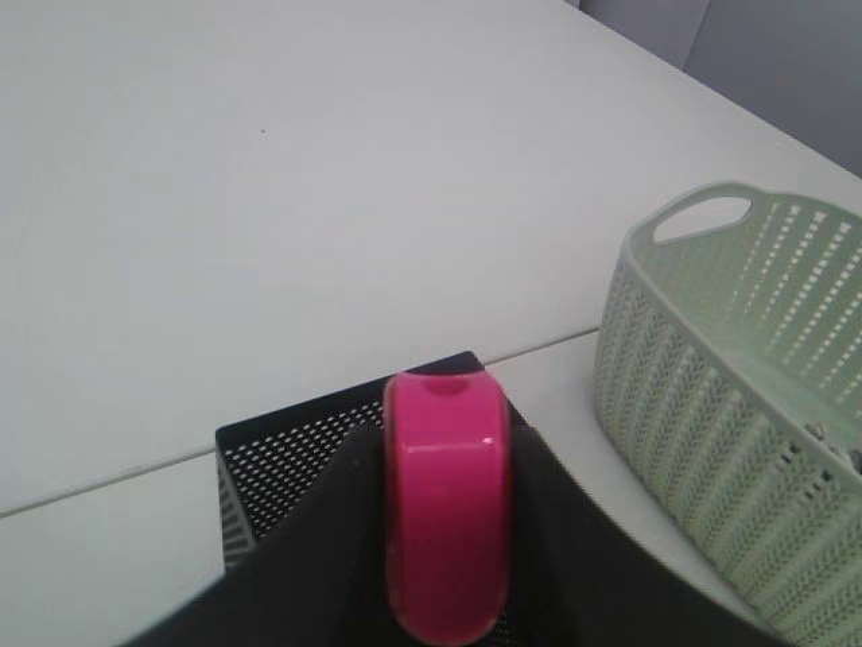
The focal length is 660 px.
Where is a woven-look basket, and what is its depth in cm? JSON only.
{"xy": [698, 411], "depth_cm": 23.7}
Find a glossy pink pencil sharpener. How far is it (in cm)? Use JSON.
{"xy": [447, 421], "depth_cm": 10.6}
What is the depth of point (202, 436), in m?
0.28
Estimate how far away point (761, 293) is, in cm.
35.4
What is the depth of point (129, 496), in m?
0.25
